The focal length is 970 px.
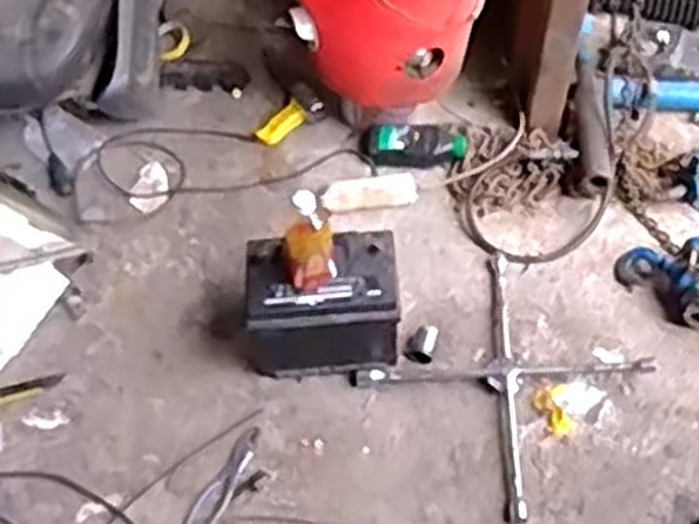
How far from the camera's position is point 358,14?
1623 millimetres

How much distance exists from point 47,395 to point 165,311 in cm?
24.4

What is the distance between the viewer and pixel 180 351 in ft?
5.810

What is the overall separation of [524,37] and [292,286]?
883mm

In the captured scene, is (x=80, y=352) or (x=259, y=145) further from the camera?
(x=259, y=145)

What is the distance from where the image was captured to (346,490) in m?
1.578

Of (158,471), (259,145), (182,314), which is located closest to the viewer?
(158,471)

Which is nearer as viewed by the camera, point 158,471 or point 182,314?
point 158,471

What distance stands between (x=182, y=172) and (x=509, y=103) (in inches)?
27.82

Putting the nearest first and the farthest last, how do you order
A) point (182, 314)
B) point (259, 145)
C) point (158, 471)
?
point (158, 471)
point (182, 314)
point (259, 145)

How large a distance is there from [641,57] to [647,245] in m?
0.430

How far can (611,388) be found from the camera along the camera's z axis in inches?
65.64

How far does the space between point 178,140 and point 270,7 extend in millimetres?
480

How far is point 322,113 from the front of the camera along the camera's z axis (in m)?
2.029

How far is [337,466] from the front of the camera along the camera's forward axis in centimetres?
160.3

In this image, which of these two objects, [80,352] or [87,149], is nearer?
[80,352]

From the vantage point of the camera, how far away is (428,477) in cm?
157.1

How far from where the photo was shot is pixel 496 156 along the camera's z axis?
193.9 centimetres

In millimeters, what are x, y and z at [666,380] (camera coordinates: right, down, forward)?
(564, 211, 1680)

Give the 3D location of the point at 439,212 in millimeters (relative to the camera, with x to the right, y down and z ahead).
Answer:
(177, -97, 1887)

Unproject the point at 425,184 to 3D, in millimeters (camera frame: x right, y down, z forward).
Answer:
(152, -153, 1913)

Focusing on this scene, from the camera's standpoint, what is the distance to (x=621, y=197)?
188.7 cm

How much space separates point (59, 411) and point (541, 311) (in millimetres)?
853
